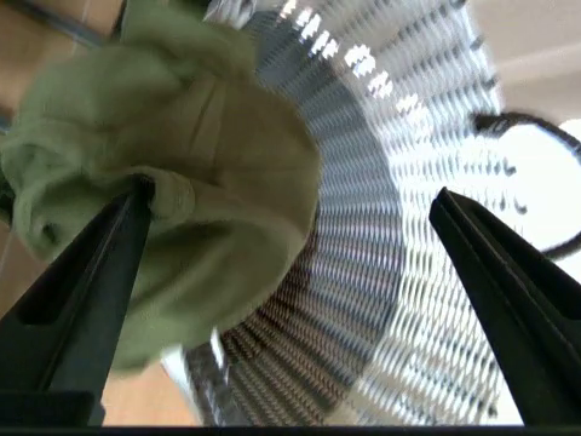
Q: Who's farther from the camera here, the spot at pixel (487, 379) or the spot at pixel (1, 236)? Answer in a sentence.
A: Of the spot at pixel (487, 379) and the spot at pixel (1, 236), the more remote from the camera is the spot at pixel (1, 236).
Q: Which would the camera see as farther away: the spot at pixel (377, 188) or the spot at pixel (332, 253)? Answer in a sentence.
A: In this photo, of the spot at pixel (377, 188) and the spot at pixel (332, 253), the more distant one is the spot at pixel (332, 253).
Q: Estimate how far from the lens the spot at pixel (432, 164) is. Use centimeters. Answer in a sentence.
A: Measured from the camera, the spot at pixel (432, 164) is 45.0 cm away.
